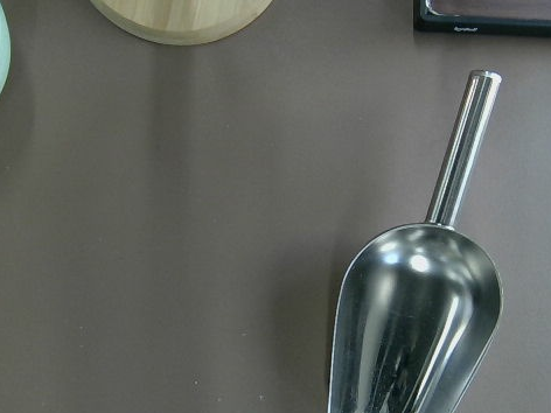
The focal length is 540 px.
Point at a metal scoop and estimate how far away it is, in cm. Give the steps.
Pixel: (419, 300)
Opposite edges: (377, 238), (499, 281)
Size in pixels = sqrt((499 - 377)**2 + (281 - 238)**2) = 129 px
Physical size ~ 7.9 cm
Depth = focal length * physical size / size in pixels = 540 * 7.9 / 129 = 33.1 cm
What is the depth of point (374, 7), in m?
0.374
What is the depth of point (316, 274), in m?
0.361
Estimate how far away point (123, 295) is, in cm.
35.5
